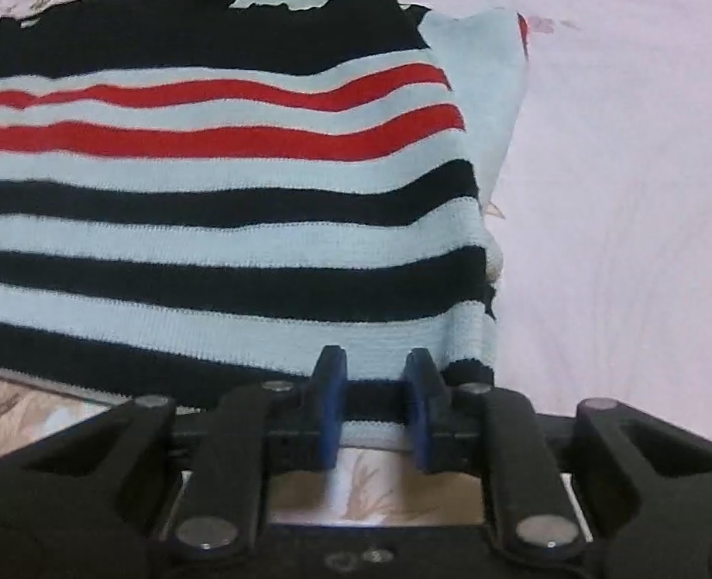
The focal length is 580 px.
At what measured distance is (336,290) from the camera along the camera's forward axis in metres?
0.18

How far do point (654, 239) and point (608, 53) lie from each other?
0.498 ft

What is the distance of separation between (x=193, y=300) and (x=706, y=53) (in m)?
0.33

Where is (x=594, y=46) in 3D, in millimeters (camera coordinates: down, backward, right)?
(-138, -290, 137)

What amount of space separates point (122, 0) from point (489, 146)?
283mm

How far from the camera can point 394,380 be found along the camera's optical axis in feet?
0.50

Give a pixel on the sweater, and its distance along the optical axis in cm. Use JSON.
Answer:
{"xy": [146, 200], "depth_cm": 20.2}

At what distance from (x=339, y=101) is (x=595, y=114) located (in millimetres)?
120

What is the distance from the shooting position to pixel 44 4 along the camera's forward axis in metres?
0.37

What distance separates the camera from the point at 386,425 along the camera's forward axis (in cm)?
14.8

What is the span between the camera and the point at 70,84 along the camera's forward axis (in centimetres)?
24.9

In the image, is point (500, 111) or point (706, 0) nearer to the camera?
point (500, 111)

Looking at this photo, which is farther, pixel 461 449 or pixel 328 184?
pixel 328 184

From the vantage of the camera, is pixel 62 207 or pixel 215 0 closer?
pixel 62 207

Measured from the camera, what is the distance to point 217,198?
20.0 centimetres

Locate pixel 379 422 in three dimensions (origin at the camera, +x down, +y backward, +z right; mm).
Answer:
(35, -149, 6)

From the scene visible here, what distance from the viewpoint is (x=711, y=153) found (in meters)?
0.23

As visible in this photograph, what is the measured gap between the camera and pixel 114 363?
0.16m
